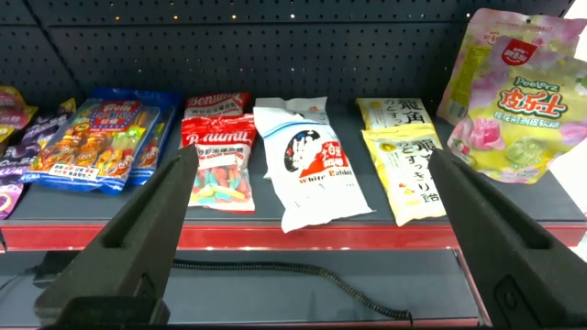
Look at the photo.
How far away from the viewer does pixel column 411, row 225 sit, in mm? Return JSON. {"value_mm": 399}
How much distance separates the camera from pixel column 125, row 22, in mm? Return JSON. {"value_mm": 463}
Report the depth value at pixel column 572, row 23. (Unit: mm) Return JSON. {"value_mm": 416}
